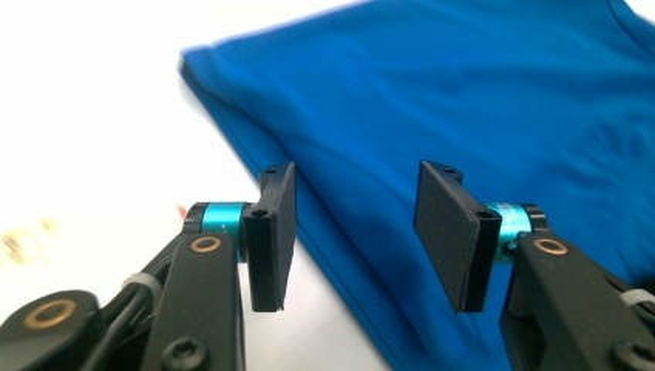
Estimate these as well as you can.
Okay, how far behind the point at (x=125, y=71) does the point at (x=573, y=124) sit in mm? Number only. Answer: 38
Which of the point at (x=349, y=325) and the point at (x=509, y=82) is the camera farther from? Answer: point at (x=509, y=82)
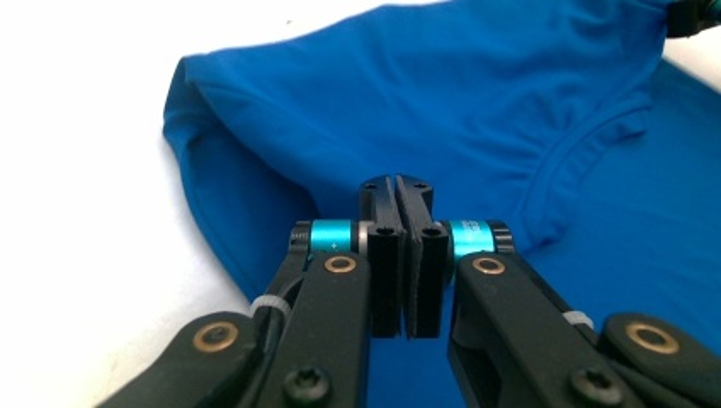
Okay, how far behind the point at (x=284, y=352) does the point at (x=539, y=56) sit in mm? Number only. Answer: 183
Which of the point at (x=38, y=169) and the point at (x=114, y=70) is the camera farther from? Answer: point at (x=114, y=70)
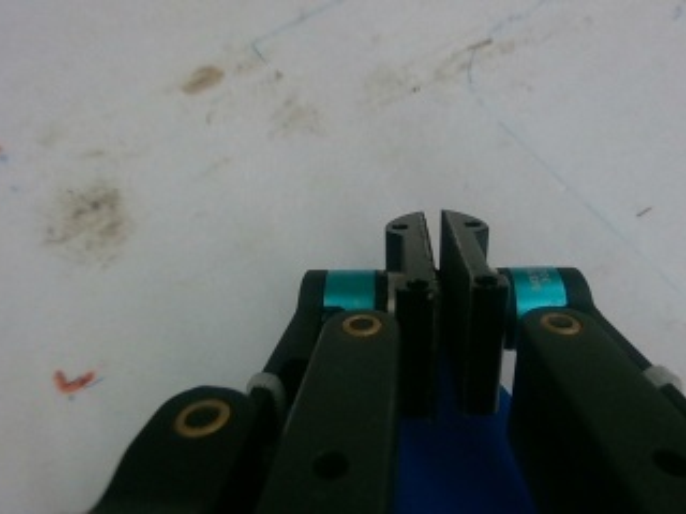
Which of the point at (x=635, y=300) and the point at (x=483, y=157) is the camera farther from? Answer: point at (x=483, y=157)
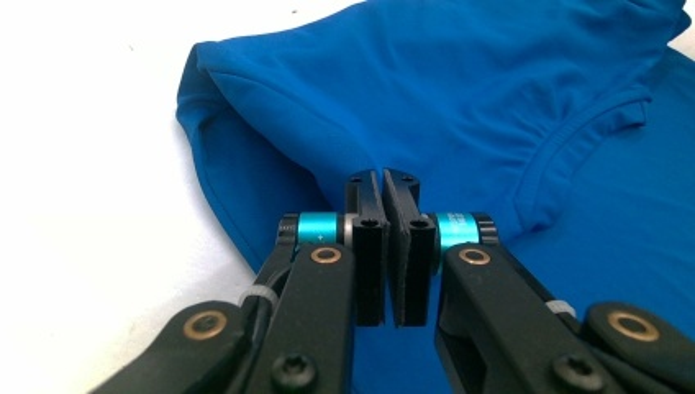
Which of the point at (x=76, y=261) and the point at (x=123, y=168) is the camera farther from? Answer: point at (x=123, y=168)
